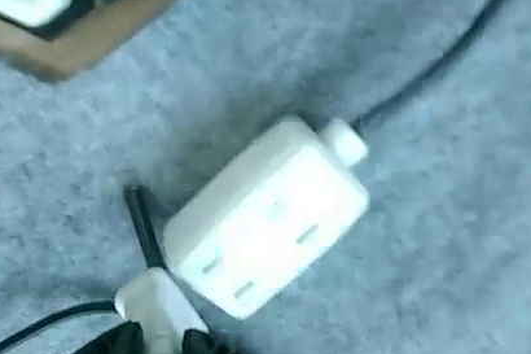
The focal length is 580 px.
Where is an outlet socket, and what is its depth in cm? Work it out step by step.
Pixel: (266, 231)
Opposite edges: (190, 286), (355, 136)
Apparent span = √((355 − 190)² + (286 − 136)²) = 223 px
True span ≈ 5.9 cm
Depth = focal length × true span / apparent span = 580 × 5.9 / 223 = 15.3 cm
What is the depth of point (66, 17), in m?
0.141
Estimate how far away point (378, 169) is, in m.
0.170
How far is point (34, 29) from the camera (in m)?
0.140
